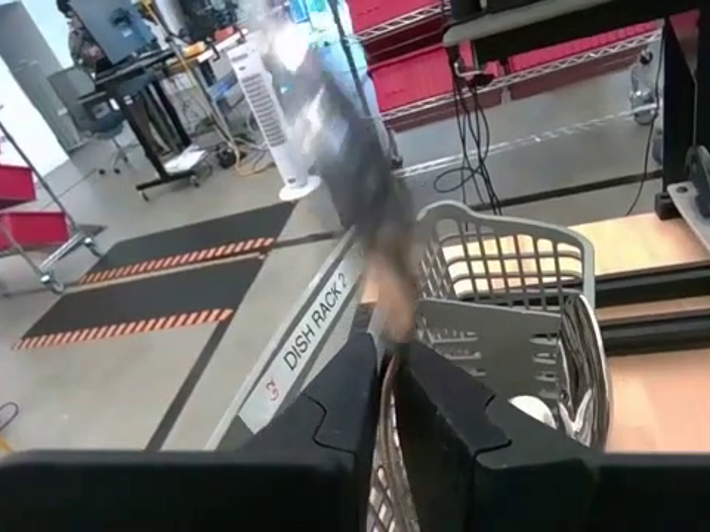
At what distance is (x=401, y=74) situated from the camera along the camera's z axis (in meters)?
1.990

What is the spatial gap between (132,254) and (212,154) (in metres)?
1.272

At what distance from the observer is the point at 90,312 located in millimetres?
2559

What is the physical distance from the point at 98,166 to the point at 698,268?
565.2cm

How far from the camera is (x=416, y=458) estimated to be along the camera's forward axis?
83 mm

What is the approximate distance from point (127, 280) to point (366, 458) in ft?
9.742

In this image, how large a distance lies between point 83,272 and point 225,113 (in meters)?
1.758

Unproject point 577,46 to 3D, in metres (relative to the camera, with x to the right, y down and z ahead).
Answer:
(0.829, -0.820, 1.794)

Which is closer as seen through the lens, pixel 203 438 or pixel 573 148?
pixel 203 438

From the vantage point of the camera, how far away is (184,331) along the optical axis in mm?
2113

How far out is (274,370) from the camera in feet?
0.508

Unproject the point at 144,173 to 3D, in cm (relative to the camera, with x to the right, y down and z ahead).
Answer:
(-192.2, -84.1, 431.9)

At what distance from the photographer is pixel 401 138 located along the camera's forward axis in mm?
2485

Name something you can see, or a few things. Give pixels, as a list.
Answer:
- blurred silver utensil [351, 154]

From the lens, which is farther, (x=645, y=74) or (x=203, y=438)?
(x=645, y=74)

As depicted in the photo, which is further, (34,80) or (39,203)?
(34,80)

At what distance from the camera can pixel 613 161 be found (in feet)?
6.823

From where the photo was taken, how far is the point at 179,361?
6.406 feet
